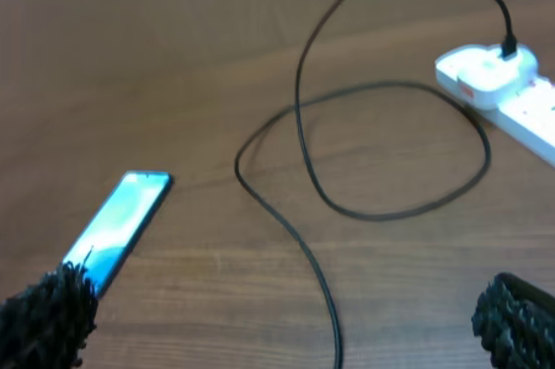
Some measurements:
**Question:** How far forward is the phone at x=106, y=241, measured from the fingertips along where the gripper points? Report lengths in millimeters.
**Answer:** 273 mm.

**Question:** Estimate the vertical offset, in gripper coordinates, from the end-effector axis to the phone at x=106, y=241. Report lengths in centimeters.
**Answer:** Down by 20.0 cm.

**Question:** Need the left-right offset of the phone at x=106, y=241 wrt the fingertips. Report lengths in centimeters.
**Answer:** Left by 20.5 cm.

